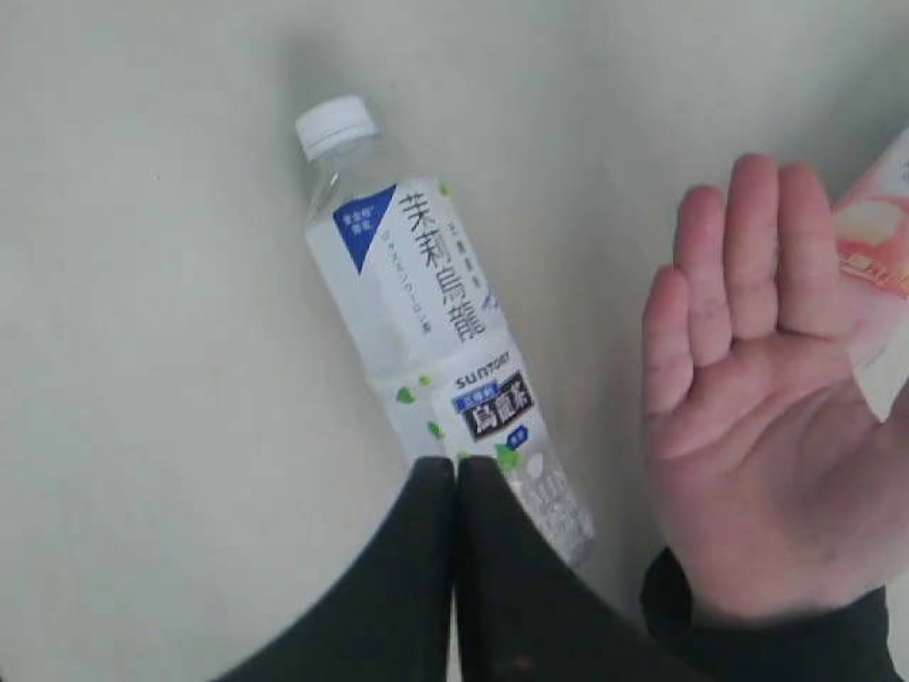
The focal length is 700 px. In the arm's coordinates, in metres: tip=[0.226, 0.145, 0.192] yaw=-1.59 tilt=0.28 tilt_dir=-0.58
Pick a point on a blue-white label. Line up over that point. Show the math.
Blue-white label: at (433, 320)
Going straight down, the gripper lands at: (388, 353)
Error right in the picture: about 0.017 m
Error up in the picture: about 0.013 m
Picture right, in the arm's axes = (cos(yaw), sin(yaw)) = (cos(-1.59), sin(-1.59)) = (-0.019, -1.000)
Picture up, in the arm's axes = (-sin(yaw), cos(yaw)) = (1.000, -0.019)
Move = error right * picture right + error up * picture up = 0.017 * (-0.019, -1.000) + 0.013 * (1.000, -0.019) = (0.013, -0.017) m
New position = tip + move = (0.226, 0.145) + (0.013, -0.017) = (0.239, 0.128) m
Distance to move = sqrt(0.013^2 + (-0.017)^2) = 0.021 m
Already lined up (within 0.02 m)? 0.021 >= 0.02, so no
